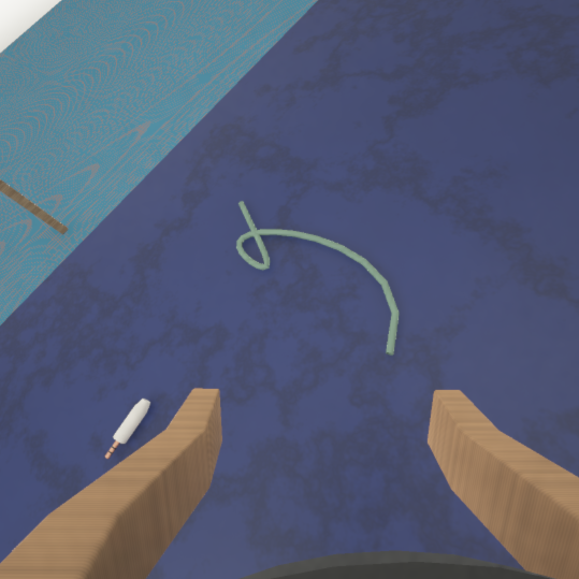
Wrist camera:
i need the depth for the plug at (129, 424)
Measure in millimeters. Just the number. 269
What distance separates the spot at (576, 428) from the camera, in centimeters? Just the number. 20
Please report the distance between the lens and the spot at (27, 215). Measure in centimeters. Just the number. 209
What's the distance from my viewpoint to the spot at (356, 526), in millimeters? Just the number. 207
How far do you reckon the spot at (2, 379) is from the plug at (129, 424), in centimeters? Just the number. 16
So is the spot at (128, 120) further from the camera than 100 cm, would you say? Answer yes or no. Yes
